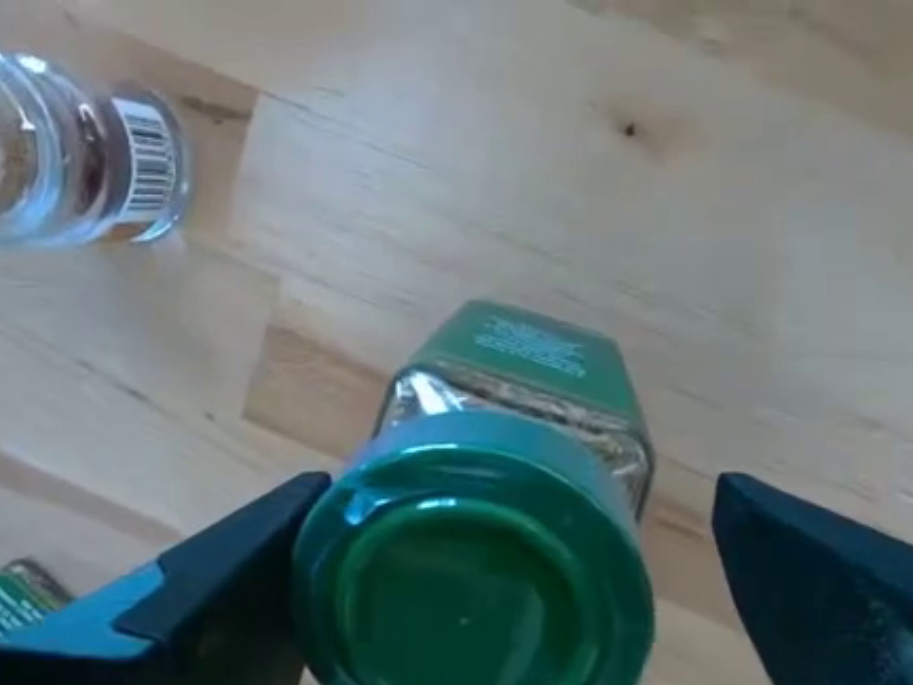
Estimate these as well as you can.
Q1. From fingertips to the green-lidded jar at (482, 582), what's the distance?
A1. 33 millimeters.

